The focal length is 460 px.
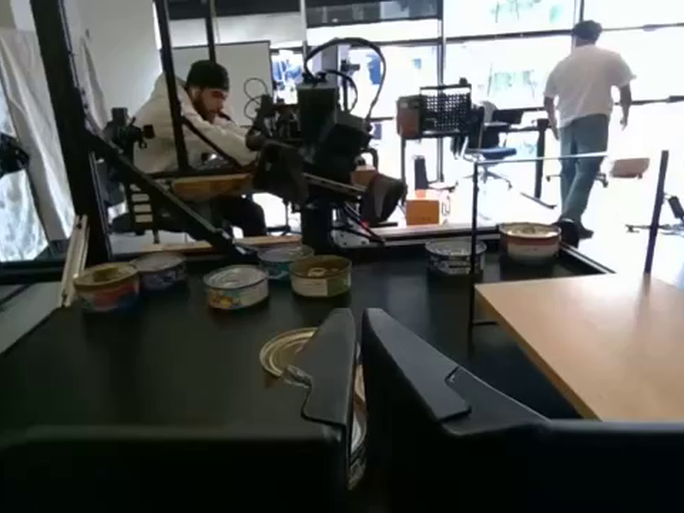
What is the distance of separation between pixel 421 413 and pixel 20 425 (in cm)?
46.4

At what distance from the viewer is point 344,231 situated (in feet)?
2.808

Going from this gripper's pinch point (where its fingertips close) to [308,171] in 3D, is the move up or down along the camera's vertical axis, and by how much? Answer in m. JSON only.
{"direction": "up", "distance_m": 0.125}

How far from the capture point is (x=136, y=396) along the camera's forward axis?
0.429 meters

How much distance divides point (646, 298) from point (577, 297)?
6.3cm

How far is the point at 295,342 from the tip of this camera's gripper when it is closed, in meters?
0.321

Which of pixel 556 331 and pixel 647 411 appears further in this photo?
pixel 556 331

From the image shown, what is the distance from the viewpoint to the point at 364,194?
23.01 inches

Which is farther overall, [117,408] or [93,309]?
[93,309]

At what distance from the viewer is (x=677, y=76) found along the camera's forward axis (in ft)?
11.092

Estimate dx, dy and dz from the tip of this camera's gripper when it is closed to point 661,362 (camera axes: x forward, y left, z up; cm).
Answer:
(25.2, -23.9, -6.3)

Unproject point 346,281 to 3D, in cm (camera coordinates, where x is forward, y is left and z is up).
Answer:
(64.6, -0.6, -3.5)

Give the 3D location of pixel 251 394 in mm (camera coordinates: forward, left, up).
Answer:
(426, 85, -128)

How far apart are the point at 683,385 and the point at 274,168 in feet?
1.408

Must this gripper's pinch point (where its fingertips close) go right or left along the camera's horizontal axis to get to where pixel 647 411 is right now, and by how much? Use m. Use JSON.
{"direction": "right", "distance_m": 0.196}

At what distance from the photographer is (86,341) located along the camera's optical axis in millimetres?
536

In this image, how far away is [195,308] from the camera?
61.2 cm

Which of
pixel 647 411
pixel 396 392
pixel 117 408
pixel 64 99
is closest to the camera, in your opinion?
pixel 396 392

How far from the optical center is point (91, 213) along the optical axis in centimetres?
72.5

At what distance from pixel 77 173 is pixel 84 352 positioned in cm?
33.2

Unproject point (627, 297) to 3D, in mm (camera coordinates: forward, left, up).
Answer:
(467, -282, -40)

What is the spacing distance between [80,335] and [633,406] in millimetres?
569

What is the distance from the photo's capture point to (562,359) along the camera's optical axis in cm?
37.2

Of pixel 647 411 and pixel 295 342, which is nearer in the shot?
pixel 647 411

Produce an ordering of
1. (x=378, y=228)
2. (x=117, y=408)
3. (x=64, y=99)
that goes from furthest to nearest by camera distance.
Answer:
(x=378, y=228), (x=64, y=99), (x=117, y=408)

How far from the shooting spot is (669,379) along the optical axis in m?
0.342

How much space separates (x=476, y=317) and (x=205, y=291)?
355 millimetres
